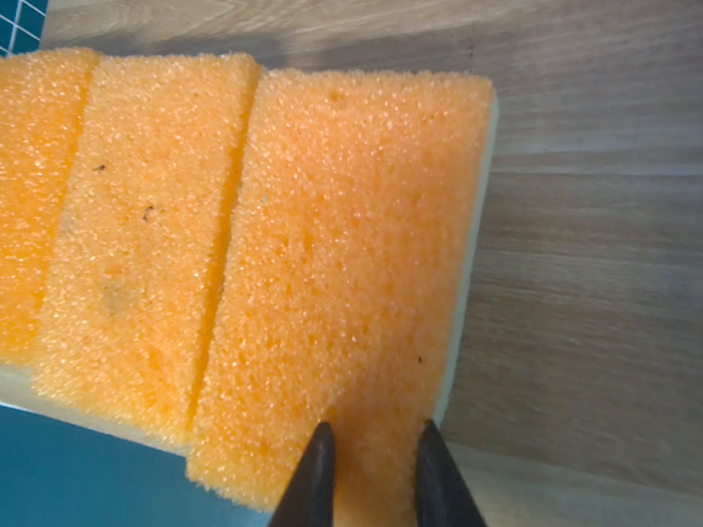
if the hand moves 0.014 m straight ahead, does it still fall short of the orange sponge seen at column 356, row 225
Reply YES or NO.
YES

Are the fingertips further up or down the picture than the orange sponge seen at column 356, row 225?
down

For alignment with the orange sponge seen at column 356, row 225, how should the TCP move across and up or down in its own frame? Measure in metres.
0.003 to the left, then 0.048 up

